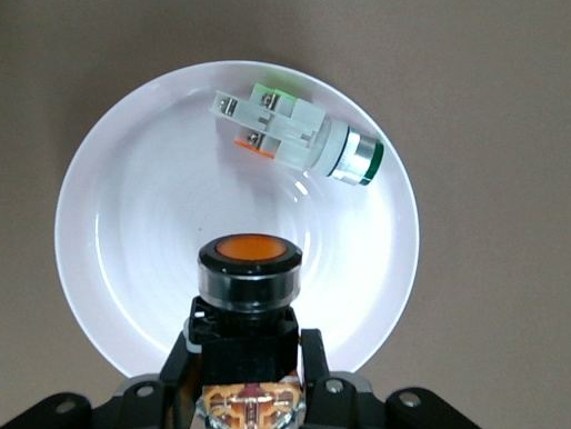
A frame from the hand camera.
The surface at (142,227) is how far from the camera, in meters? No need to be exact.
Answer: 0.23
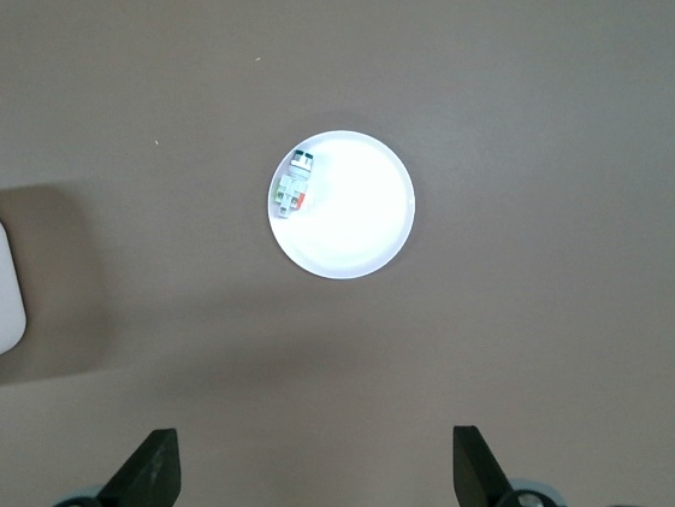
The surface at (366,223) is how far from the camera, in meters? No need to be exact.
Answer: 0.60
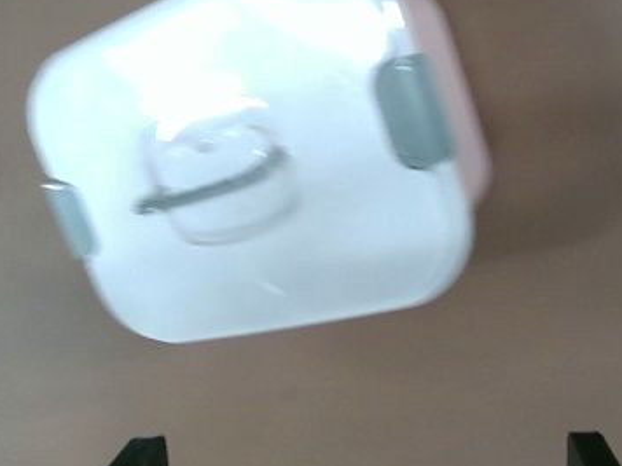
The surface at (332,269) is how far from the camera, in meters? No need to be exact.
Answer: 0.47
